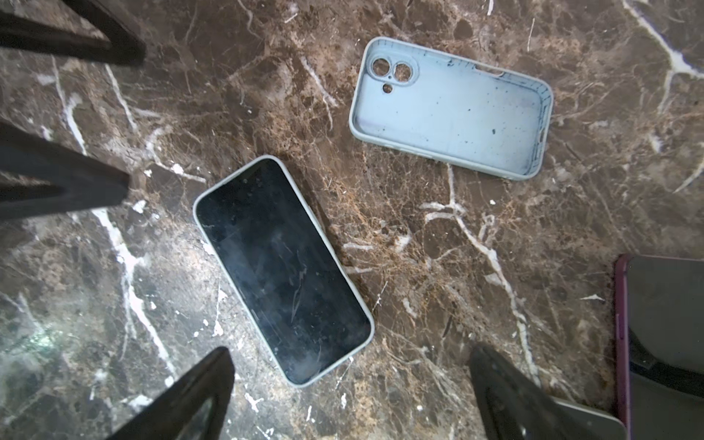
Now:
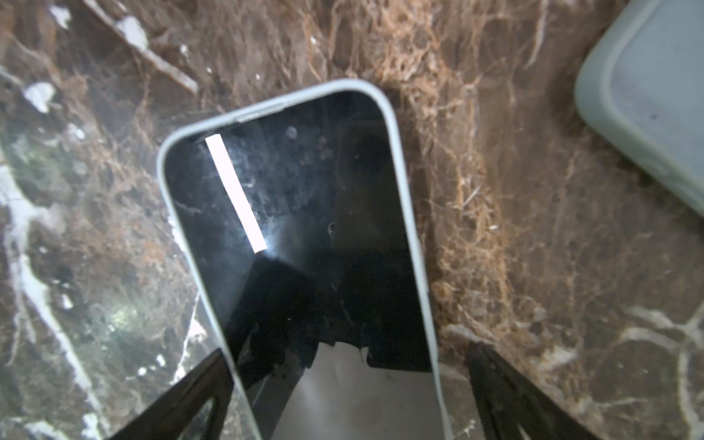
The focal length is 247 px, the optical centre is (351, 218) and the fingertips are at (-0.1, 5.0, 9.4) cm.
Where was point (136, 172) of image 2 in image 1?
[183, 224]
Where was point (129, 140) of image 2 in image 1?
[179, 212]
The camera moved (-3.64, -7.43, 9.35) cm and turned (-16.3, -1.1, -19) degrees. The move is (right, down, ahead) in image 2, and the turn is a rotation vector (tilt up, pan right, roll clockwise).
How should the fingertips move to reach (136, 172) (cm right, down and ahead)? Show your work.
Match in image 1: (183, 224)
Lens distortion: small
Without the rotation = (183, 224) rotated by (16.3, 1.1, 19) degrees = (198, 95)
Shift in y = 95 - 172 = -77 px
Pixels from centre = 95 - 218 = -123 px
Depth = (focal length × move down - pixels from centre × move ahead) / shift = (247 × (-7.43) - (-123) × 9.35) / (-77) = (-1835.21 - (-1150.05)) / (-77) = -685.16 / (-77) = 8.9 cm
Right of the camera = (x - centre x) × depth / focal length = (136 - 351) × 8.9 / 247 = -7.7 cm
Down from the camera = (y - centre y) × depth / focal length = (172 - 218) × 8.9 / 247 = -1.7 cm
Offset = (right, down, depth) - fingertips = (-7.7, -1.7, 8.9) - (-0.1, 5.0, 9.4) = (-7.6, -6.7, -0.5) cm
Is that point where the fingertips would close? no
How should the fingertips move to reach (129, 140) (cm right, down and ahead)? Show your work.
Match in image 1: (179, 212)
Lens distortion: small
Without the rotation = (179, 212) rotated by (16.3, 1.1, 19) degrees = (196, 80)
Shift in x = 196 - 129 = 67 px
Pixels from centre = 196 - 351 = -155 px
Depth = (focal length × move right - pixels from centre × move ahead) / shift = (247 × (-3.64) - (-155) × 9.35) / 67 = (-899.08 - (-1449.25)) / 67 = 550.17 / 67 = 8.2 cm
Right of the camera ≈ -7.4 cm
Down from the camera ≈ -2.4 cm
Offset = (right, down, depth) - fingertips = (-7.4, -2.4, 8.2) - (-0.1, 5.0, 9.4) = (-7.3, -7.4, -1.2) cm
Is that point where the fingertips would close? no
